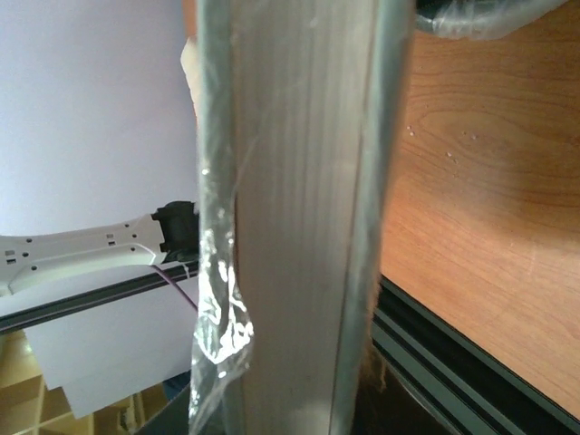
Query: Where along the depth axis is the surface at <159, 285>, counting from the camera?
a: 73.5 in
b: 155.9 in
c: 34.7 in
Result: c
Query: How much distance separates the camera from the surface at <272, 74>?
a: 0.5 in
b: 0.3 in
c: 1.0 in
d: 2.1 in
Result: d
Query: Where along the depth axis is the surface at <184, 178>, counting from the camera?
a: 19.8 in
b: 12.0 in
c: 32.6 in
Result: c
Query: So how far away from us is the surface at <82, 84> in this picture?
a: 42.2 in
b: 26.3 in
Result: b
